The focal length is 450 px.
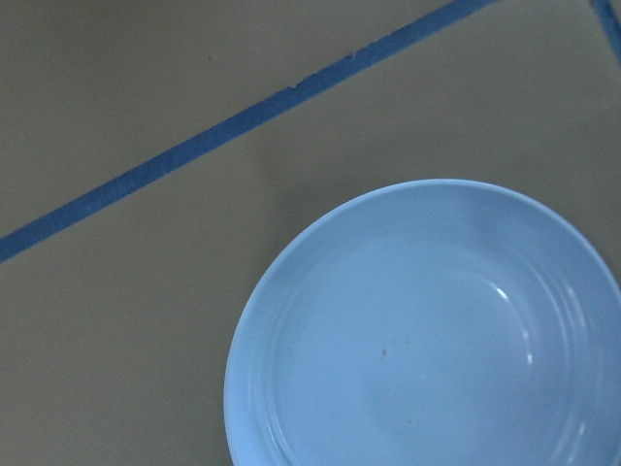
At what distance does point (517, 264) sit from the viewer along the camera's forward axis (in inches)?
8.83

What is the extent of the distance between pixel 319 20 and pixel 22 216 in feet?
0.548

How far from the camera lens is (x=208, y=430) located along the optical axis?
0.740 feet

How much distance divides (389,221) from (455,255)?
0.131ft

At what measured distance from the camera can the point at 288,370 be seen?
0.714 feet

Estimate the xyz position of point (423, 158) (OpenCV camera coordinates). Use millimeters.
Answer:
(57, -39, 228)

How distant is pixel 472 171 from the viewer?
231 mm

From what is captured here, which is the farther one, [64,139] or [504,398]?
[504,398]

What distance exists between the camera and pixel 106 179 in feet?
0.693

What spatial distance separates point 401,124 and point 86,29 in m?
0.154

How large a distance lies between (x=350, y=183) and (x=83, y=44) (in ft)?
0.459

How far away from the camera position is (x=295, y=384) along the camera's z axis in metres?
0.219

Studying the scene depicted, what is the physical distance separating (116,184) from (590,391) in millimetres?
252

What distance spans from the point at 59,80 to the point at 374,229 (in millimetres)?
160

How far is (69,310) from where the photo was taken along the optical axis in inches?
8.39

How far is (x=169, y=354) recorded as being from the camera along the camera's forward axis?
22.0 centimetres

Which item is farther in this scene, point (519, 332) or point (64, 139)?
point (519, 332)

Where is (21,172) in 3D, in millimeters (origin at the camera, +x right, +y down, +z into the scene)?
(-133, -29, 207)

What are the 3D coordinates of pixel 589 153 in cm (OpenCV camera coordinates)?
(14.7, -4.3, 23.8)

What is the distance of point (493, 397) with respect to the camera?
9.10 inches
